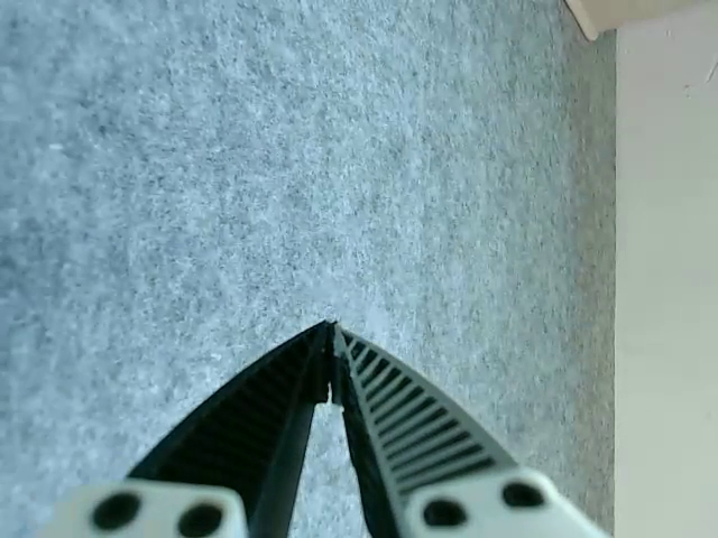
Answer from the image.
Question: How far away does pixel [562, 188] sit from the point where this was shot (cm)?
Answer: 34.8 cm from the camera.

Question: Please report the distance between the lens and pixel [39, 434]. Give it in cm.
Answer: 10.9 cm or so.

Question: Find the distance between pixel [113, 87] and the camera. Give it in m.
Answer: Approximately 0.123 m.

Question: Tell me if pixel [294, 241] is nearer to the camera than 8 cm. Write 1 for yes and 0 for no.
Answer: 0

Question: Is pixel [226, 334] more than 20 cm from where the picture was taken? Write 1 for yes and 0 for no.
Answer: 0

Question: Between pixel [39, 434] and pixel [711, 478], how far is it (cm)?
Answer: Straight line: 46.4 cm.

